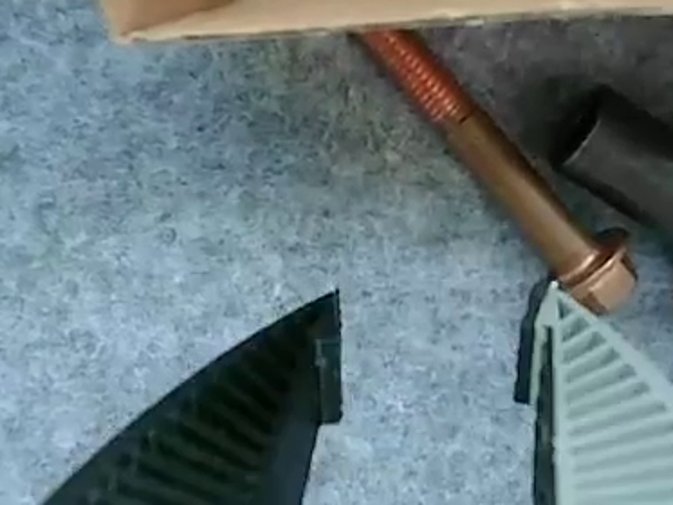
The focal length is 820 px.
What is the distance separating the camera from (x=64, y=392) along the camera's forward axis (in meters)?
0.175

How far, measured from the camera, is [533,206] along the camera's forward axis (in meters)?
0.146

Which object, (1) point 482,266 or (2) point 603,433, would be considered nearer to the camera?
(2) point 603,433

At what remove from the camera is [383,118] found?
0.150 metres

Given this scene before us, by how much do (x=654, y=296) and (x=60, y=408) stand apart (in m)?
0.123

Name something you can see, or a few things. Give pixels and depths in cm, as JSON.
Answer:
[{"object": "spare sleeve", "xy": [657, 174], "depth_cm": 13.8}]

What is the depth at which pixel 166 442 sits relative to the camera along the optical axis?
0.315 ft

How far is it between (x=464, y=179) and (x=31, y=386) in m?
0.099

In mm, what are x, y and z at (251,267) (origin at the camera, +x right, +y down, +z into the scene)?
(-17, 3, 163)

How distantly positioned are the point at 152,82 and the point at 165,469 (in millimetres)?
80

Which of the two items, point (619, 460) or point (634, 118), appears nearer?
point (619, 460)

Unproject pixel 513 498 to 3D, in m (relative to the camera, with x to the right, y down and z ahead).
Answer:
(0.038, 0.053, 0.181)

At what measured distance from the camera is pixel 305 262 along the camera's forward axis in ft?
0.531

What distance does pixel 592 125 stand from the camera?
13.6 centimetres

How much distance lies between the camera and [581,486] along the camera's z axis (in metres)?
0.087

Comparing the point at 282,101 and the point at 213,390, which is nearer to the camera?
the point at 213,390

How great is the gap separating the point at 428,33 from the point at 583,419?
0.245 ft

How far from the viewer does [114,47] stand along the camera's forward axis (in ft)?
0.481
